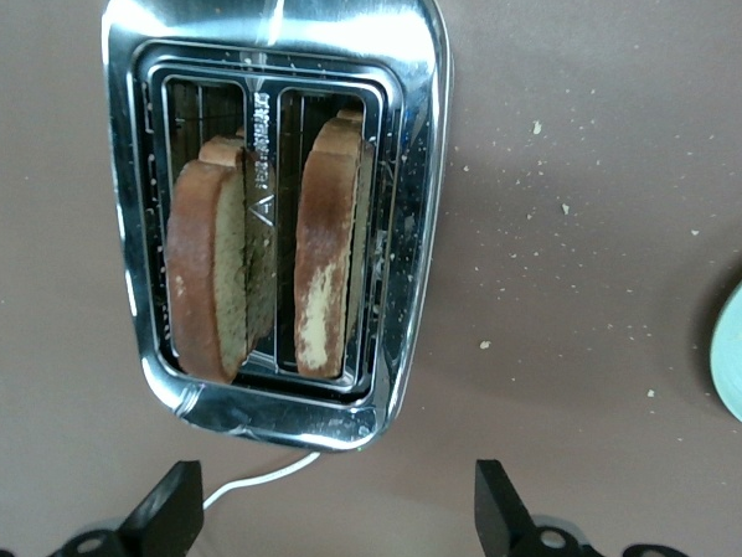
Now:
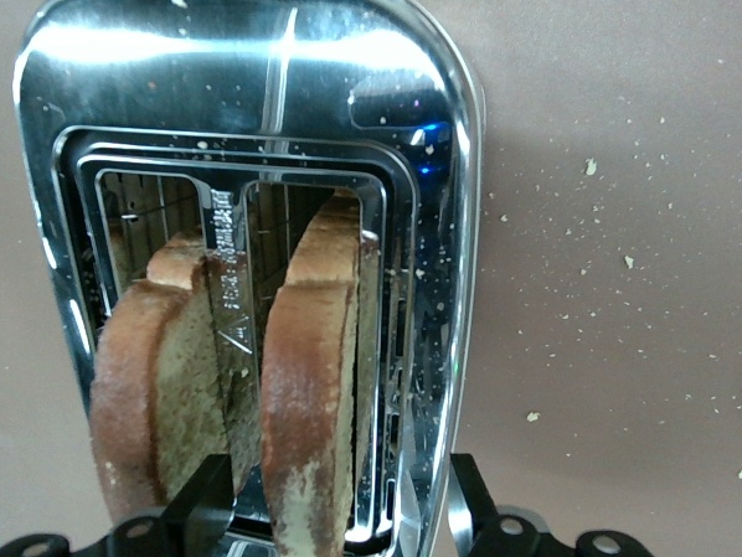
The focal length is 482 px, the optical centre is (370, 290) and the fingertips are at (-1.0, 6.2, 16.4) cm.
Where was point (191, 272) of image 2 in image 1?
[235, 155]
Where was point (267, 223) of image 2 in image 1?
[289, 129]
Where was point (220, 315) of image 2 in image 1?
[251, 195]
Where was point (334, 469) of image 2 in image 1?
[345, 272]
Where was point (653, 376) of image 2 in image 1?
[583, 308]
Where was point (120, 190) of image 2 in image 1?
[173, 100]
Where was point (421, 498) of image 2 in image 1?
[395, 348]
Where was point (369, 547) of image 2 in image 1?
[352, 396]
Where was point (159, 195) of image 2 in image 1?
[199, 109]
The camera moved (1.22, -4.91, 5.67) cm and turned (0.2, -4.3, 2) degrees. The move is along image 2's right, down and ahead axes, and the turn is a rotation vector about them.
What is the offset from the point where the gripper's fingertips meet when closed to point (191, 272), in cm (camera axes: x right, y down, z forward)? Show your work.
In image 1: (235, 155)
Lens distortion: small
With the camera's turn undone = (235, 155) rotated by (-0.2, 4.3, -2) degrees = (269, 163)
Shift in y = 163 − 272 = -109 px
Pixels from centre = 163 − 290 = -127 px
Depth = (focal length × move down − pixels from centre × move ahead) ÷ shift = (482 × (-4.91) − (-127) × 5.67) ÷ (-109) = (-2366.62 − (-720.09)) ÷ (-109) = -1646.53 ÷ (-109) = 15.1 cm
Right of the camera = (x − centre x) × depth ÷ focal length = (191 − 370) × 15.1 ÷ 482 = -5.6 cm
Down from the camera = (y − centre y) × depth ÷ focal length = (272 − 290) × 15.1 ÷ 482 = -0.6 cm
Offset = (right, down, depth) − fingertips = (-5.6, -0.6, 15.1) − (-1.0, 6.2, 16.4) = (-4.6, -6.8, -1.3) cm
Would the fingertips close on that exact spot? no
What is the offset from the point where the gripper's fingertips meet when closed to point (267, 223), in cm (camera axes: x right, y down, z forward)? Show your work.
In image 1: (289, 129)
Lens distortion: small
With the camera's turn undone = (289, 129) rotated by (-0.2, 4.3, -2) degrees = (320, 135)
Shift in y = 135 − 223 = -88 px
Pixels from centre = 135 − 290 = -155 px
Depth = (focal length × move down − pixels from centre × move ahead) ÷ shift = (482 × (-4.91) − (-155) × 5.67) ÷ (-88) = (-2366.62 − (-878.85)) ÷ (-88) = -1487.77 ÷ (-88) = 16.9 cm
Right of the camera = (x − centre x) × depth ÷ focal length = (267 − 370) × 16.9 ÷ 482 = -3.6 cm
Down from the camera = (y − centre y) × depth ÷ focal length = (223 − 290) × 16.9 ÷ 482 = -2.3 cm
Offset = (right, down, depth) − fingertips = (-3.6, -2.3, 16.9) − (-1.0, 6.2, 16.4) = (-2.6, -8.5, 0.5) cm
Would the fingertips close on that exact spot? no
